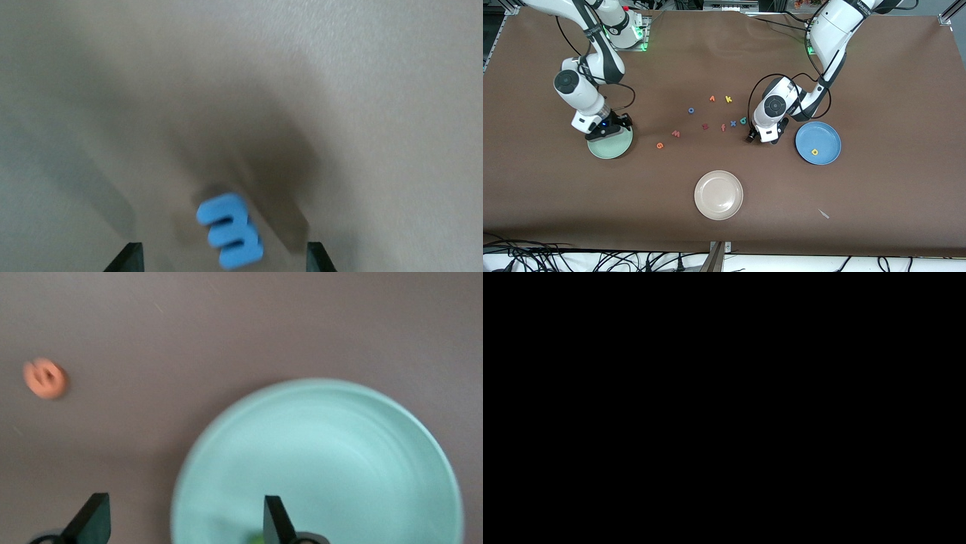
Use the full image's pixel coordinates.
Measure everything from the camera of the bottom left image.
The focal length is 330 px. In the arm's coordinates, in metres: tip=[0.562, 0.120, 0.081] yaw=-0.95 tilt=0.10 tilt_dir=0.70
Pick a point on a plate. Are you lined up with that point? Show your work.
Plate: pixel (337, 455)
Going straight down, the gripper lands at: (194, 474)
Error right in the image ≈ 0.104 m
Error up in the image ≈ 0.008 m
Image right, in the arm's axes = (cos(yaw), sin(yaw)) = (cos(-0.95), sin(-0.95)) = (0.582, -0.813)
Image up, in the arm's axes = (-sin(yaw), cos(yaw)) = (0.813, 0.582)
Move = error right × image right + error up × image up = 0.104 × (0.582, -0.813) + 0.008 × (0.813, 0.582) = (0.067, -0.080) m
New position = tip + move = (0.562, 0.120) + (0.067, -0.080) = (0.629, 0.040) m
Length of the move = √(0.067² + (-0.080)²) = 0.104 m
Lined up (within 0.02 m)? 0.104 ≥ 0.02, so no
